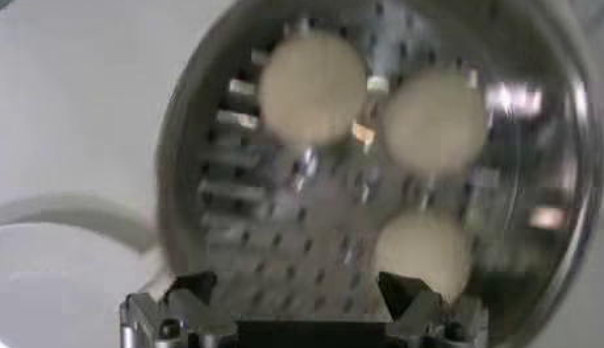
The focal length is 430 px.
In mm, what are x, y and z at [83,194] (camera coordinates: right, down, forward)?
(-224, 21, 427)

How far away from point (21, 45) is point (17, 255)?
20.6 cm

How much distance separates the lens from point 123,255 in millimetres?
429

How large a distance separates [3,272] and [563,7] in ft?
2.25

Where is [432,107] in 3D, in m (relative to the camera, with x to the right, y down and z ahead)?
(0.093, -0.048, 0.315)

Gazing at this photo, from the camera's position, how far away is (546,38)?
0.31 metres

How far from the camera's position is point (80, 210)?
428 mm

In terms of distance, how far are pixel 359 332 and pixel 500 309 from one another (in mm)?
202

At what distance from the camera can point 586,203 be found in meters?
0.30

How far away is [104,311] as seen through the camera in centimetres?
44.1

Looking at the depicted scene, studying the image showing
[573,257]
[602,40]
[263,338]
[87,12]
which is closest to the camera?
[263,338]

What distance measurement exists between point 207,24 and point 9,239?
0.961 feet

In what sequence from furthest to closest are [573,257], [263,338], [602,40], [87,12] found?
[602,40] > [87,12] > [573,257] > [263,338]

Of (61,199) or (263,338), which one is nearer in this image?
(263,338)

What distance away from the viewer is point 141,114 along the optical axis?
1.419 feet

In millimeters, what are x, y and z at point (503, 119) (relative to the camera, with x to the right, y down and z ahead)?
(154, -42, 339)

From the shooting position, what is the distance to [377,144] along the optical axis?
1.127ft

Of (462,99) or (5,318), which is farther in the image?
(5,318)

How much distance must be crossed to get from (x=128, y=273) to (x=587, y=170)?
0.41 metres

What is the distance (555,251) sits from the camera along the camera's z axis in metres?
0.31

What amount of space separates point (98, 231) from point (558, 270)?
409 mm

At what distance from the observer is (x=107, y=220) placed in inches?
17.12

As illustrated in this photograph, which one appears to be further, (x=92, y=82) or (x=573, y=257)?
(x=92, y=82)
